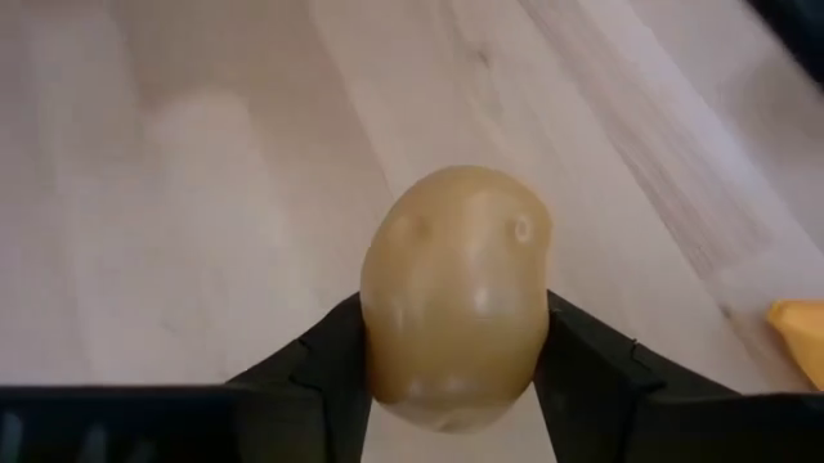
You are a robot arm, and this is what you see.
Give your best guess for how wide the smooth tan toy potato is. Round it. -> 4 cm
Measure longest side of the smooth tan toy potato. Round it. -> 5 cm
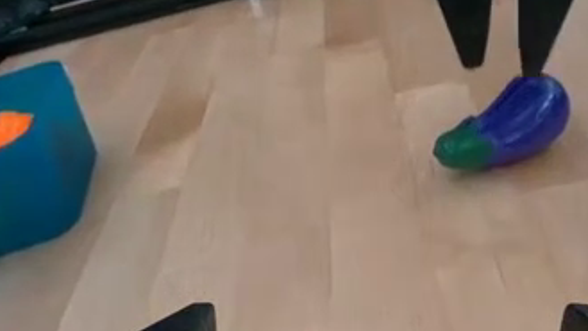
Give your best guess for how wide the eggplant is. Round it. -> 3 cm
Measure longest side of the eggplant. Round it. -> 7 cm
